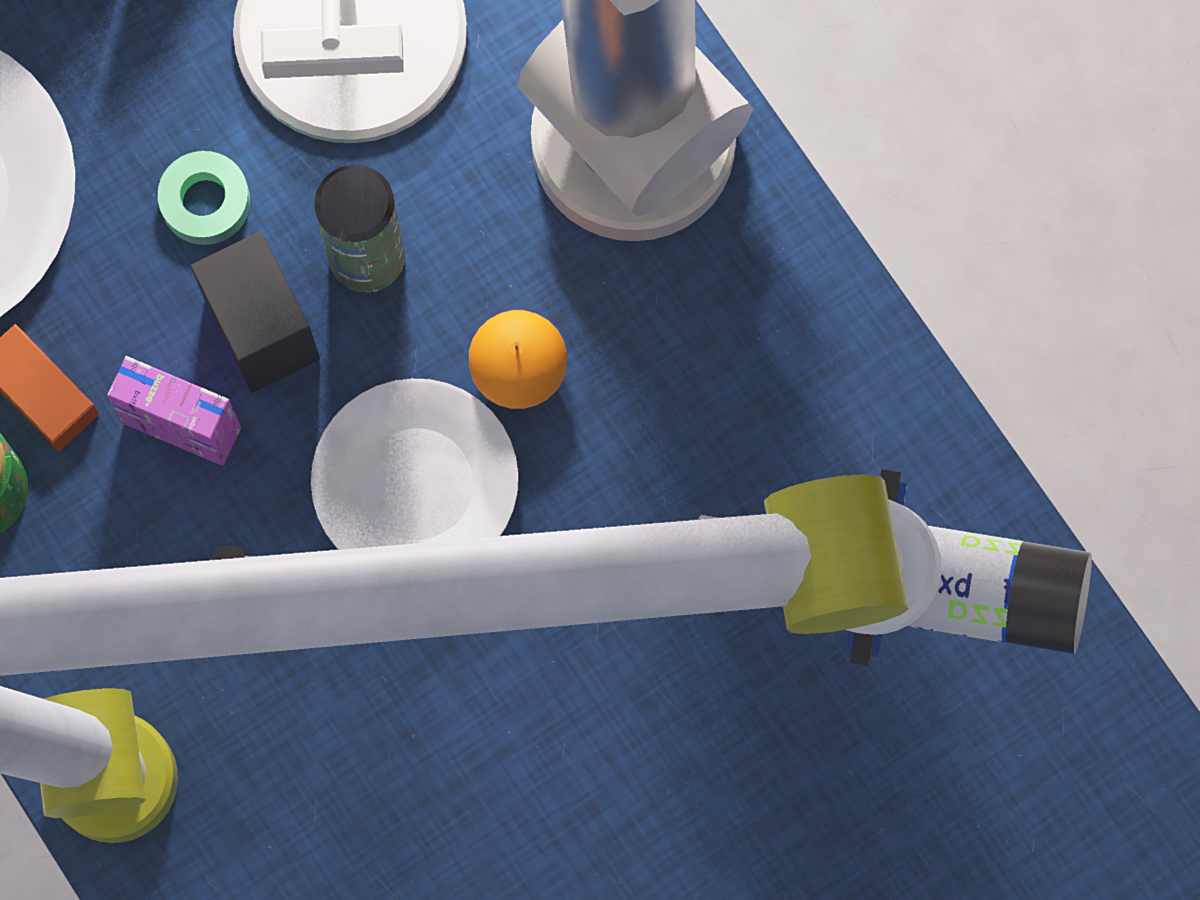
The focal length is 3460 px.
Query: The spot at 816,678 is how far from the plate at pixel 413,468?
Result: 0.31 meters
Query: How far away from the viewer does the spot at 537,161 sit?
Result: 2.39 meters
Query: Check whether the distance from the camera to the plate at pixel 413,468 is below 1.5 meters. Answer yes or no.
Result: no
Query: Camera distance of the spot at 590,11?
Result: 2.04 meters
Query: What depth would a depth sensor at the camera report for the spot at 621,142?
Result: 2.28 meters
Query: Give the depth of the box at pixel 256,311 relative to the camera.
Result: 2.31 meters
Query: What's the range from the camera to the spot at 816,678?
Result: 2.35 meters
